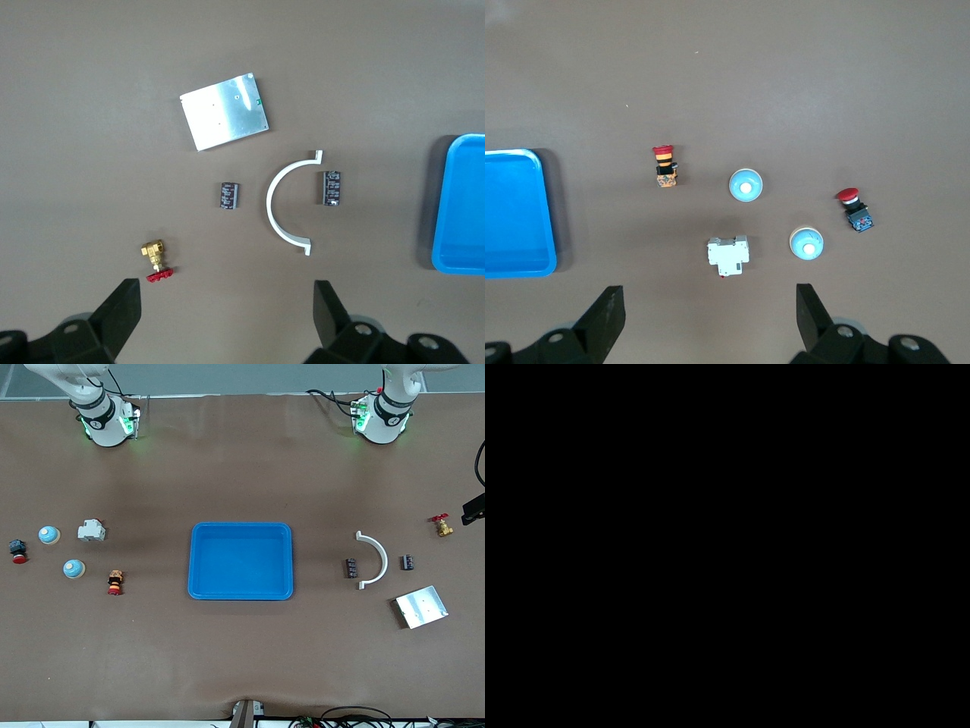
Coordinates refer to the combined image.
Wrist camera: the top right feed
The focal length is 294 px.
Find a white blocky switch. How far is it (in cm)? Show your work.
Position in the image: (728, 256)
Edge pixels: (707, 258), (748, 255)
Apparent size = sqrt((748 - 707)^2 + (258 - 255)^2) = 41 px
Physical size ≈ 7.9 cm
Distance from the camera = focal length * physical size / apparent size = 294 * 7.9 / 41 = 56.6 cm
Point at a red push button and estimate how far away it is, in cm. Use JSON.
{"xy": [855, 207], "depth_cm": 53.7}
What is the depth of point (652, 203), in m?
0.592
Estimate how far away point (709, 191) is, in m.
0.580
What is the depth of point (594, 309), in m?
0.123
